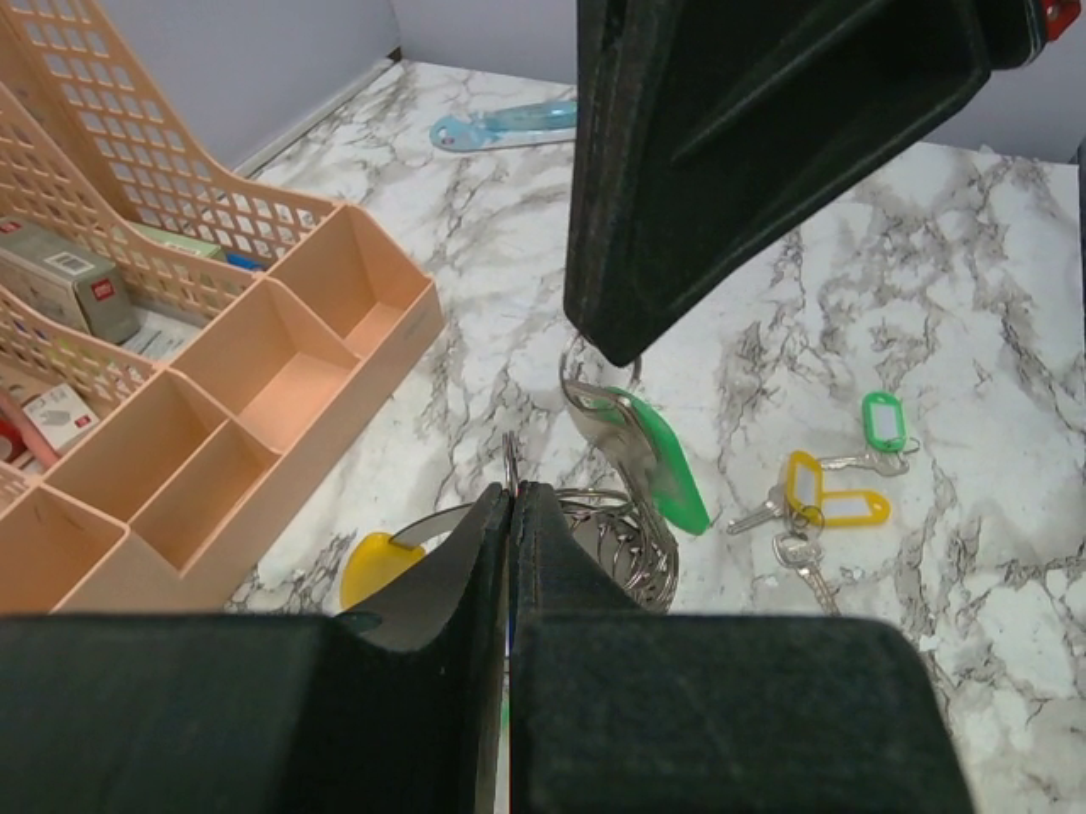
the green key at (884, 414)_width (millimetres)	26
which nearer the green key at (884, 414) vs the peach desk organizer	peach desk organizer
